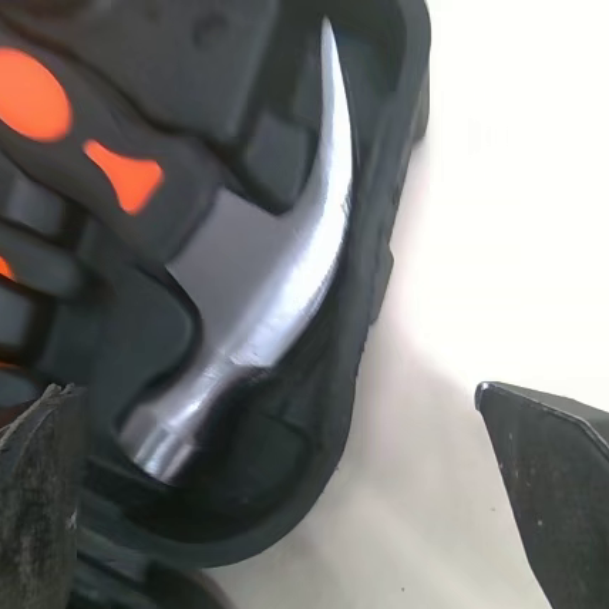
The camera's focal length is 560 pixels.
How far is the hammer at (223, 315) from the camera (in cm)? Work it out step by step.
Real size: about 8.7 cm
Edge pixels: (132, 458), (349, 121)
Size in pixels = sqrt((349 - 132)^2 + (458 - 121)^2) = 401 px
Depth = focal length * real size / size in pixels = 560 * 8.7 / 401 = 12.1 cm
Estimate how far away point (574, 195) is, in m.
0.13
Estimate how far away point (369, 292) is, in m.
0.11
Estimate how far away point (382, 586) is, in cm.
12.8
